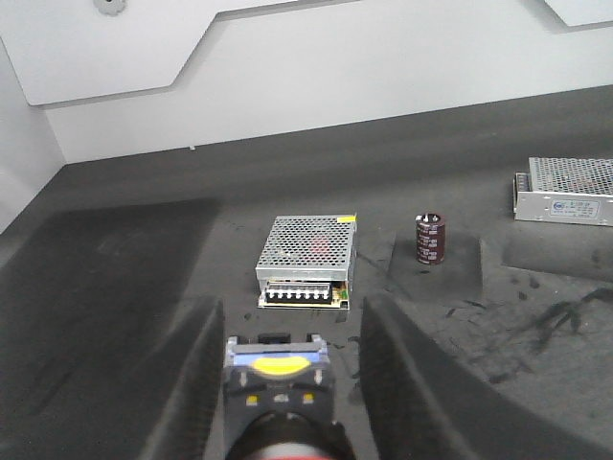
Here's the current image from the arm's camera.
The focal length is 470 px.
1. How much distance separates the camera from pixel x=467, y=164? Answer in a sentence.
Pixel x=467, y=164 sits about 725 millimetres away.
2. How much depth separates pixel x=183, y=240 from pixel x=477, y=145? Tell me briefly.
Approximately 142 millimetres.
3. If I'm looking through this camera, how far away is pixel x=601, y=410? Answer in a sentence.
Pixel x=601, y=410 sits about 349 millimetres away.
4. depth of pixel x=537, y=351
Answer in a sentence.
I'd estimate 404 millimetres.
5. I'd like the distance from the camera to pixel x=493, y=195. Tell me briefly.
634 millimetres, roughly.
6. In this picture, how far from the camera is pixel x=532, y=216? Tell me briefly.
Approximately 567 millimetres.
